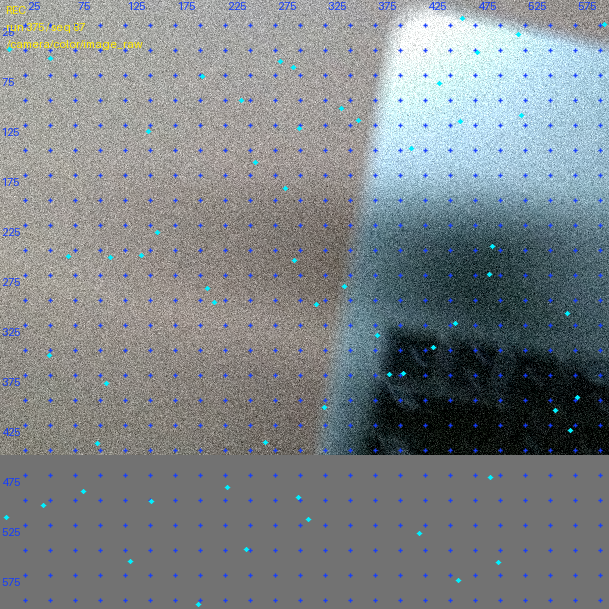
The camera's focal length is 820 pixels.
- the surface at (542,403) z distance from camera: 9.7 inches
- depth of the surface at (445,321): 9.7 inches
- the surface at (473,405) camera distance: 9.8 inches
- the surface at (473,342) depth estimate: 9.7 inches
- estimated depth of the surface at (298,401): 10.3 inches
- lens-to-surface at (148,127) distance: 9.7 inches
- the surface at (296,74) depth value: 9.4 inches
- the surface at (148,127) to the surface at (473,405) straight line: 5.1 inches
